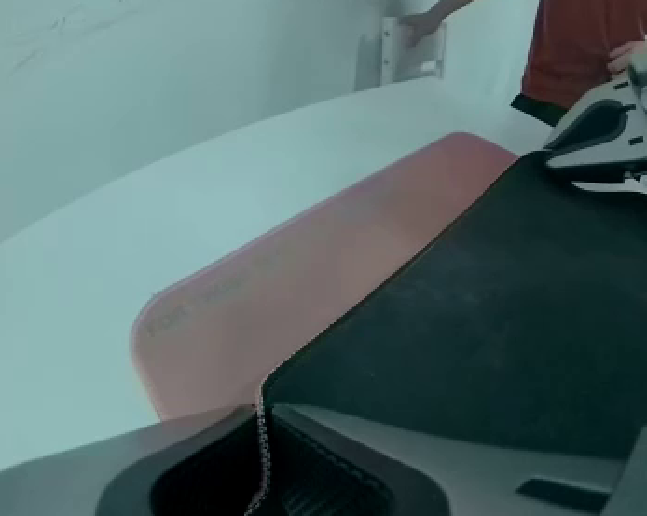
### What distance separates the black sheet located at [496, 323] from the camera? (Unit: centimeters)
15.9 cm

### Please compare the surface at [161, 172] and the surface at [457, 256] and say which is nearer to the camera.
the surface at [457, 256]

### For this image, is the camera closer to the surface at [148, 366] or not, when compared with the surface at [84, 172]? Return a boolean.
true

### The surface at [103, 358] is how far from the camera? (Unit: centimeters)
11.9 cm

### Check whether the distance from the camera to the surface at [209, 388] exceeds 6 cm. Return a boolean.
true

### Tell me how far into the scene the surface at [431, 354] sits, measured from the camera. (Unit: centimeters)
14.3 cm

